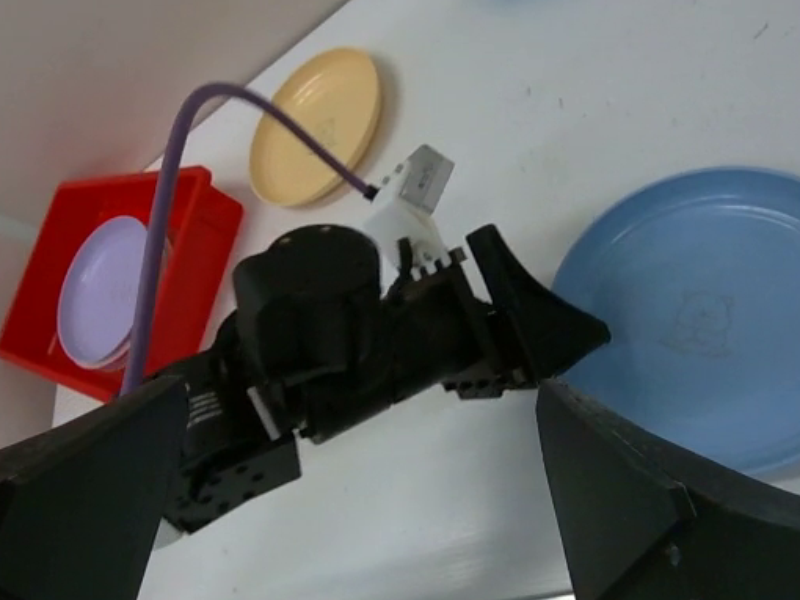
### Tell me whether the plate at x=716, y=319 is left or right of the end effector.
Right

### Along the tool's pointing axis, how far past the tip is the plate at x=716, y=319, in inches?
Around 6.6 inches

